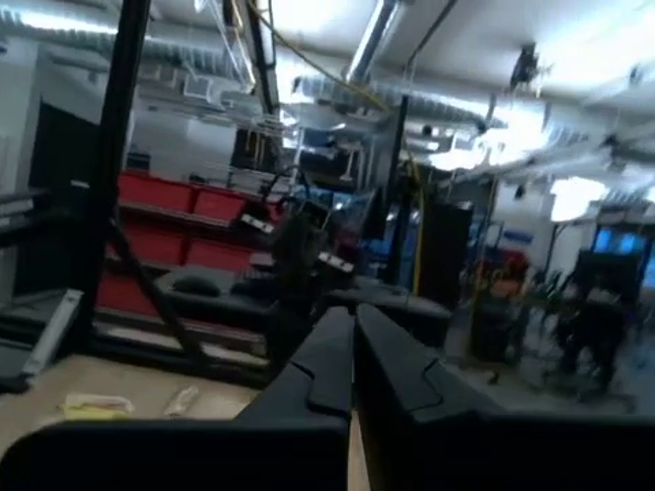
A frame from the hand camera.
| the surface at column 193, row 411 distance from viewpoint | 2.0 ft |
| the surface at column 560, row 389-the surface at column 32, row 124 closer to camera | the surface at column 32, row 124 |
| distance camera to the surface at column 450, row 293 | 12.4 ft |
